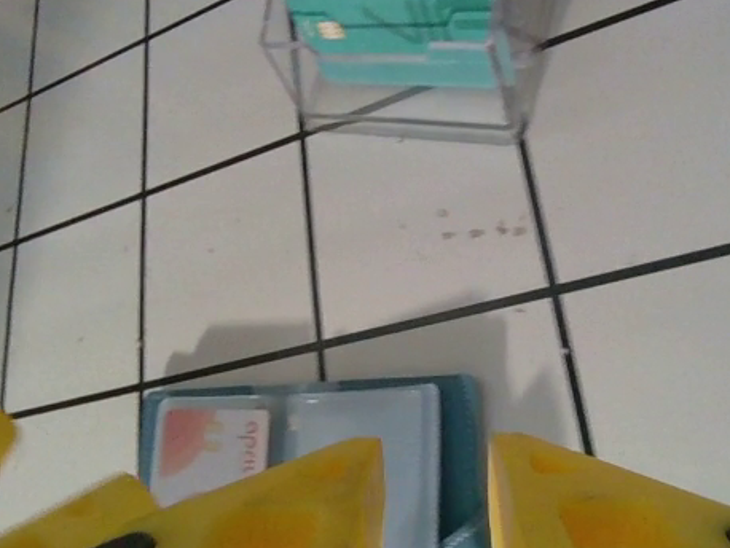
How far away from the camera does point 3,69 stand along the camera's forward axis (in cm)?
43.5

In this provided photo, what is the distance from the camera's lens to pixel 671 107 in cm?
21.6

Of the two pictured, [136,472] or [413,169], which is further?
[136,472]

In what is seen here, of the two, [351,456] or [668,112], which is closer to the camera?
[351,456]

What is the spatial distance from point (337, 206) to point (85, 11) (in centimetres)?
25.0

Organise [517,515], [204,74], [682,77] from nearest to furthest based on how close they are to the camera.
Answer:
[517,515] → [682,77] → [204,74]

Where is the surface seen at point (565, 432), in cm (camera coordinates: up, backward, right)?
(-5.4, -21.2, 6.8)

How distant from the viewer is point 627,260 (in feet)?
0.700

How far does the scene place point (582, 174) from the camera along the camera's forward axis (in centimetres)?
22.7

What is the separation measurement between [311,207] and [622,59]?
14.4cm

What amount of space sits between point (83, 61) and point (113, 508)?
0.344 meters

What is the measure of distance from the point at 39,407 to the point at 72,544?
253mm

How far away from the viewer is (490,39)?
219 millimetres

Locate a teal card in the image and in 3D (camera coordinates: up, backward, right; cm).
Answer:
(391, 46), at (9.3, -25.3, 1.1)

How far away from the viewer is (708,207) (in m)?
0.203

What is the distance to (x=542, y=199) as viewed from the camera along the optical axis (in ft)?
0.764

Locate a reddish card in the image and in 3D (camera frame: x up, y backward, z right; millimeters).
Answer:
[206, 451], at (-73, -270, -65)

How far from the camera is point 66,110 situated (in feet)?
1.279

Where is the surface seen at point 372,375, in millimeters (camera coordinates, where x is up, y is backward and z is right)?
(-40, -253, 3)
